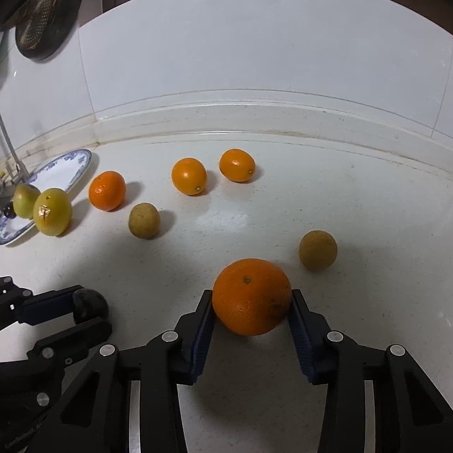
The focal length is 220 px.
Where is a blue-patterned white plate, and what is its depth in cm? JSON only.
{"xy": [72, 166], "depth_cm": 24.7}
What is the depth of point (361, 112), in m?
0.240
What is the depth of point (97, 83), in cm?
22.5
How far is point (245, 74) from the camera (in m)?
0.229
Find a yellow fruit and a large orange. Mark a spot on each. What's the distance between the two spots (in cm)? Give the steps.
Yellow fruit: at (145, 217), depth: about 14.5 cm
Large orange: at (251, 290), depth: about 9.5 cm
Gap in the image plane: about 8.6 cm
Depth gap = 14.5 - 9.5 = 5.0 cm
Distance = sqrt(gap in the image plane^2 + depth gap^2) = sqrt(8.6^2 + 5.0^2) = 9.9 cm
